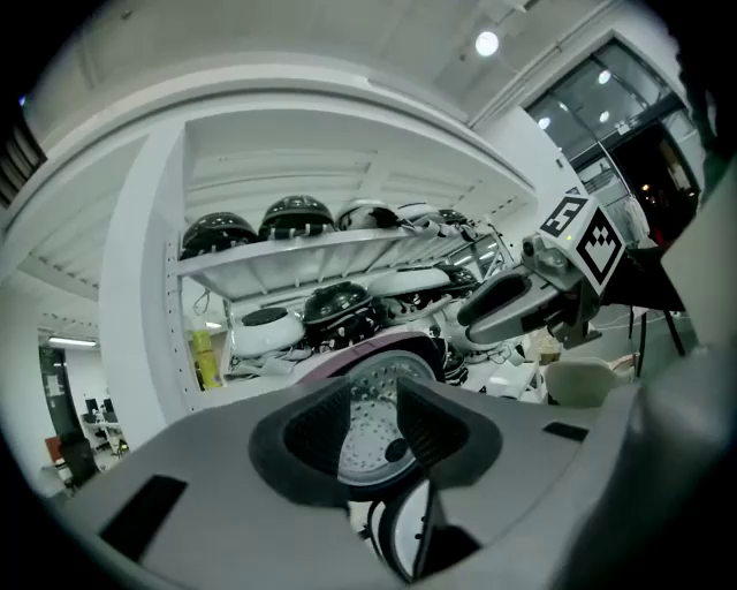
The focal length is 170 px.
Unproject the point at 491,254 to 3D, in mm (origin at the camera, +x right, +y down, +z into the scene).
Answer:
(3167, -1003, 4008)

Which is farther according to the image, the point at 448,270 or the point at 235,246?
the point at 448,270

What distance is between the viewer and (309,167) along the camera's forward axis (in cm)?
129.3

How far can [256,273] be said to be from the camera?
68.8 centimetres

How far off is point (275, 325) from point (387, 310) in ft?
1.51

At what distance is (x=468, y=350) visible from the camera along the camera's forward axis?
38.42 inches

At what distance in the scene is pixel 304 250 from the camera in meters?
0.60

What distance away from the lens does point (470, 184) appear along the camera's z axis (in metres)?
2.23

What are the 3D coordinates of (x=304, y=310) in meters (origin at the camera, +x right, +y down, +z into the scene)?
(-0.264, 0.074, 0.666)

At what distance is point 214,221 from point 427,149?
1561mm

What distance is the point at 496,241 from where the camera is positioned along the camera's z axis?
1.24 meters

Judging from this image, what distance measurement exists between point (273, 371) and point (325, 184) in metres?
1.74

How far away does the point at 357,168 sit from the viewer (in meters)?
1.49

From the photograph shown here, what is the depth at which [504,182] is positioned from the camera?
6.168 ft

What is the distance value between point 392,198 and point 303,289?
176.3 cm

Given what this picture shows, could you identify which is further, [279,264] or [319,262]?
[319,262]

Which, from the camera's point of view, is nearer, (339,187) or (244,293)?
(244,293)
